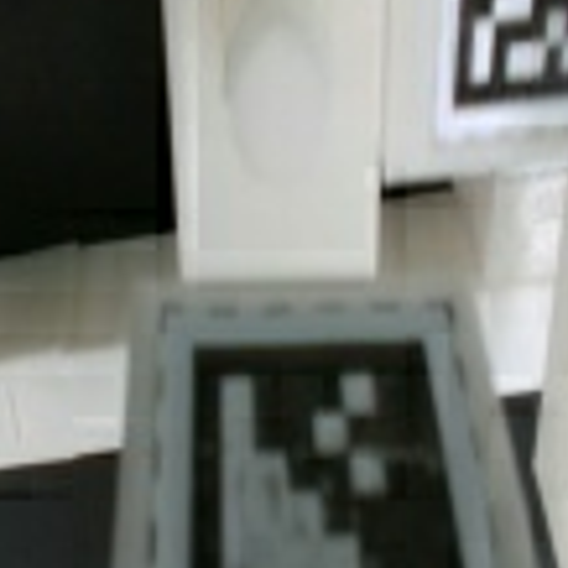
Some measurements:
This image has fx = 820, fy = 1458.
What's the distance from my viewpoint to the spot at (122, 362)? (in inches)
approx. 8.8 inches
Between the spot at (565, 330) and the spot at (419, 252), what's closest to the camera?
the spot at (565, 330)
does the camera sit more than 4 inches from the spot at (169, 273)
yes
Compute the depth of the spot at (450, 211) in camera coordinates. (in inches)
approx. 9.2 inches
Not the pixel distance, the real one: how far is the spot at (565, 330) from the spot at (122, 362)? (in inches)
approx. 4.6 inches
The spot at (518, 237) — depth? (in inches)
approx. 8.4 inches
